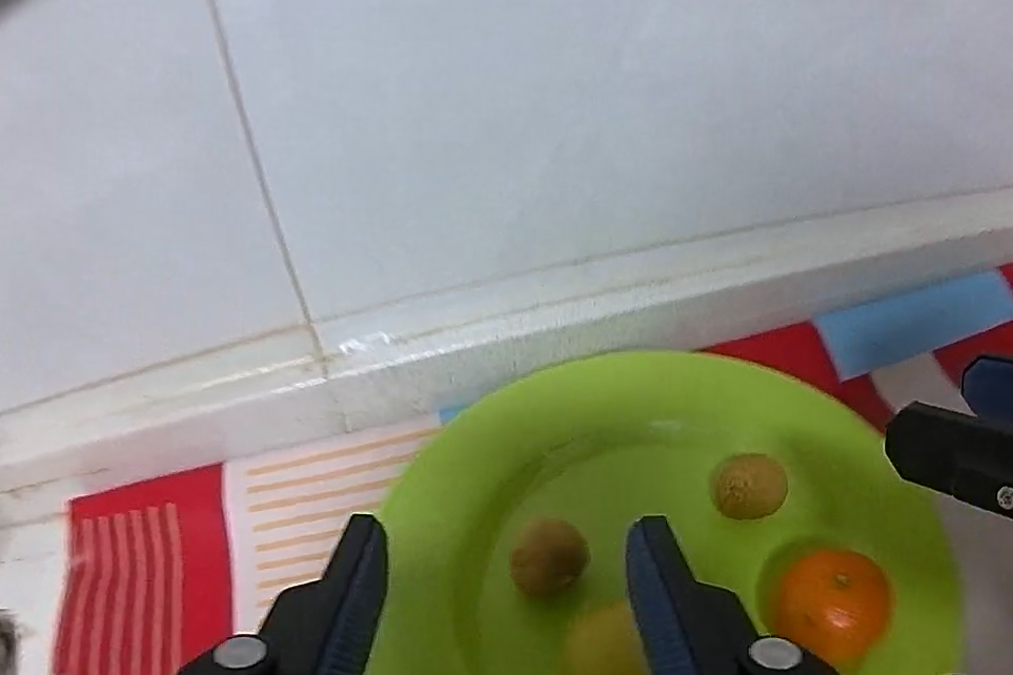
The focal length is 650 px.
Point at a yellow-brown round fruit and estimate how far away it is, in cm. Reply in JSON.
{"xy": [751, 486], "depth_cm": 22.4}
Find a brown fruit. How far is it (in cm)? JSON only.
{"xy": [546, 561], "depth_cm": 21.3}
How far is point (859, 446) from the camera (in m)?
0.24
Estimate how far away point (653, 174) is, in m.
0.26
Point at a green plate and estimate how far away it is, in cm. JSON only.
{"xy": [605, 443], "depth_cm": 26.6}
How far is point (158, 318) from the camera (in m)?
0.24
